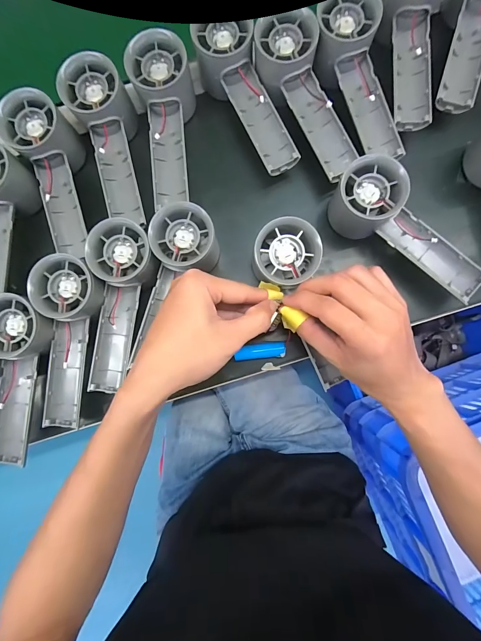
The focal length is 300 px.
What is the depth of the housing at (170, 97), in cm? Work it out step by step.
Edges: (148, 28), (184, 201)
Actual size ≈ 17.7 cm
Size in the image = √((184 - 148)² + (201 - 28)²) = 177 px
Depth = focal length × actual size / size in the image = 300 × 17.7 / 177 = 30.0 cm
